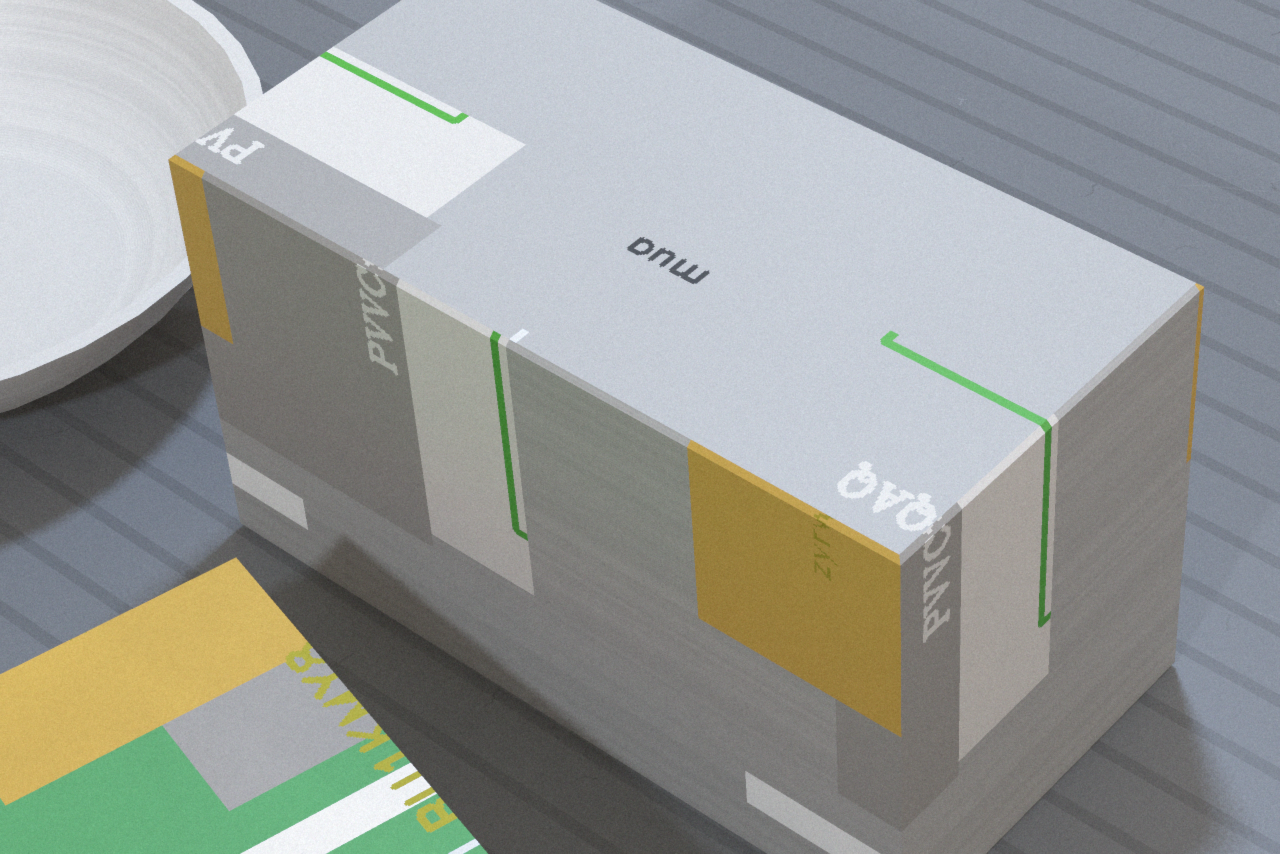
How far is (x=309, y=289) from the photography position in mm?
458

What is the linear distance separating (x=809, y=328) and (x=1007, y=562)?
4.0 cm

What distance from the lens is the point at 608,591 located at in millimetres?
449

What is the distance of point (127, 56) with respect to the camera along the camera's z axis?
0.576 m

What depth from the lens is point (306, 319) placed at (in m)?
0.463

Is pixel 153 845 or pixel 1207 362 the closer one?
pixel 153 845

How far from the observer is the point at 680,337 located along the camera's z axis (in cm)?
42.9

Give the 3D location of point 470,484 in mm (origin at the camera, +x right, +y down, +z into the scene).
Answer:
(-24, 8, 458)

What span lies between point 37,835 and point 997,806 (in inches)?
5.16

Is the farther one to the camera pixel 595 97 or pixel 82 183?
pixel 82 183

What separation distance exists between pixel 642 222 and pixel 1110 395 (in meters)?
0.069

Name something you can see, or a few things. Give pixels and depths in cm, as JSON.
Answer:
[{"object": "box", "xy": [700, 416], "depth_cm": 41.8}]

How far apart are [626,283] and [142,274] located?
140mm

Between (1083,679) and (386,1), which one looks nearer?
(1083,679)

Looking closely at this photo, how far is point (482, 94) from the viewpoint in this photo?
18.51 inches

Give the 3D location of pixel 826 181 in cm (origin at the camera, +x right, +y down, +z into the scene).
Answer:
(2.6, -3.4, 45.1)

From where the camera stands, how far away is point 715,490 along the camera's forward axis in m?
0.416

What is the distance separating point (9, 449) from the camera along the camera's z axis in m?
0.531
